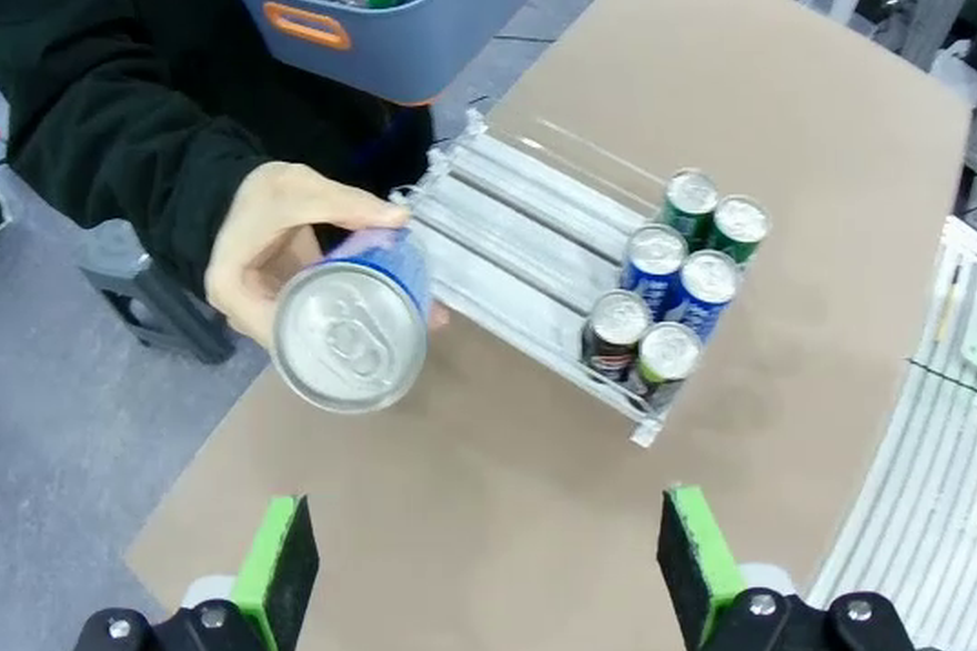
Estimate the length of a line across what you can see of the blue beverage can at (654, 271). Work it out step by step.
Actual span ≈ 5.0 cm
Edges: (625, 265), (680, 277)
Apparent span = √((680 − 625)² + (277 − 265)²) = 56 px
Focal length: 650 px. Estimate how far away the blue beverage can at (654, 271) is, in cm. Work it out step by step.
Depth = focal length × actual span ÷ apparent span = 650 × 5.0 ÷ 56 = 58.0 cm
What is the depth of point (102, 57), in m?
0.410
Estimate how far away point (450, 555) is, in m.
0.594
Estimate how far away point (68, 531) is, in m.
1.445
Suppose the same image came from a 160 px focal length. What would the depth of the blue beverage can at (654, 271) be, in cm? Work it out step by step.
Depth = focal length × actual span ÷ apparent span = 160 × 5.0 ÷ 56 = 14.3 cm
